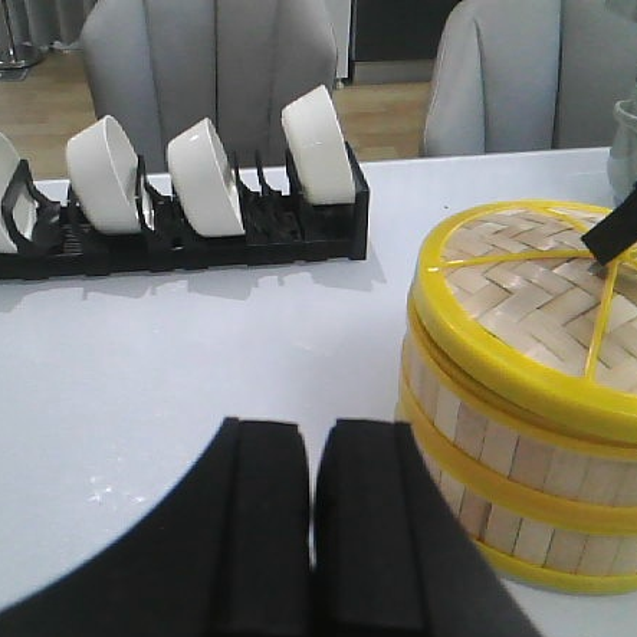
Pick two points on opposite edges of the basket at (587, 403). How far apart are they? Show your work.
Physical span ≈ 18.7 cm
Edges: (558, 589), (603, 268)
Span in the image = √((603 − 558)² + (589 − 268)²) = 324 px
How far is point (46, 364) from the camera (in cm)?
57.5
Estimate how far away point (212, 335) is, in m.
0.610
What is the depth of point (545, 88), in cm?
105.0
